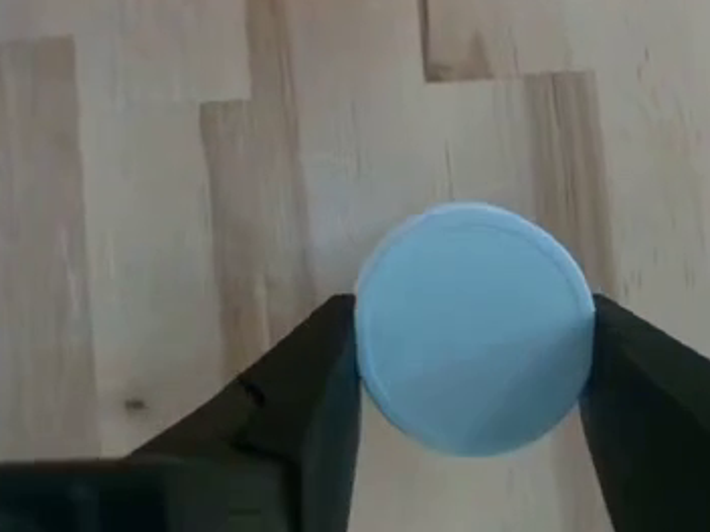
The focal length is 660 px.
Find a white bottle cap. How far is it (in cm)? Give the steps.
Position in the image: (472, 357)
Opposite edges: (474, 203), (474, 456)
Size in the image = 456 - 203 = 253 px
True size ~ 3.9 cm
Distance = focal length * true size / size in the image = 660 * 3.9 / 253 = 10.2 cm
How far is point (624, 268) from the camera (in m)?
0.17
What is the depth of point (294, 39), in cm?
16.9
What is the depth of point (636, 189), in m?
0.17
